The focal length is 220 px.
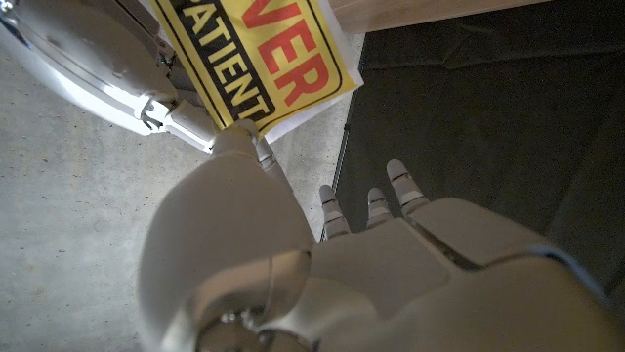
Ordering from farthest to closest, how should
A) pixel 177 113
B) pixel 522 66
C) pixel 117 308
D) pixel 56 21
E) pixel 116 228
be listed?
pixel 117 308 → pixel 116 228 → pixel 522 66 → pixel 177 113 → pixel 56 21

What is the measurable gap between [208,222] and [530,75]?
594 mm

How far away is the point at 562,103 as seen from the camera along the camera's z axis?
0.365 m

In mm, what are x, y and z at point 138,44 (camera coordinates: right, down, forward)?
(-127, -94, 163)

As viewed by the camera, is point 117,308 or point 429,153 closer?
point 429,153

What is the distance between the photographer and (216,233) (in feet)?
0.158

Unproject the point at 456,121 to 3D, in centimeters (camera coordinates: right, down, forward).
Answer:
(35.7, -13.2, 52.3)

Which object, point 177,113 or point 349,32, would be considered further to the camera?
point 349,32

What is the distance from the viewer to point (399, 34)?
0.703 meters

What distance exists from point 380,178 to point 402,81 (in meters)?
0.289

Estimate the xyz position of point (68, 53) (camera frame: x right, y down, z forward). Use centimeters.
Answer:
(-14.4, -7.1, 13.1)

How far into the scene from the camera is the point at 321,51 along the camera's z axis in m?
0.147

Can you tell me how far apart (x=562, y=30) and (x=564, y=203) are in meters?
0.269

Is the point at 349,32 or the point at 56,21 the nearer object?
the point at 56,21

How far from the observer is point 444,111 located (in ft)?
1.811

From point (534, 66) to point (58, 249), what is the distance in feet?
4.449

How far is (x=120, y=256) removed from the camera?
0.823 meters

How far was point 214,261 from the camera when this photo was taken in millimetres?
44

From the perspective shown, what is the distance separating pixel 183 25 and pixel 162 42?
89 mm

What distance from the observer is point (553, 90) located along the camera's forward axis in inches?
14.83

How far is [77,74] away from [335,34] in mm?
165

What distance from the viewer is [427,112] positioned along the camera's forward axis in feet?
1.961

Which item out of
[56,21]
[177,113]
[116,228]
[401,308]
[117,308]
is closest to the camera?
[401,308]
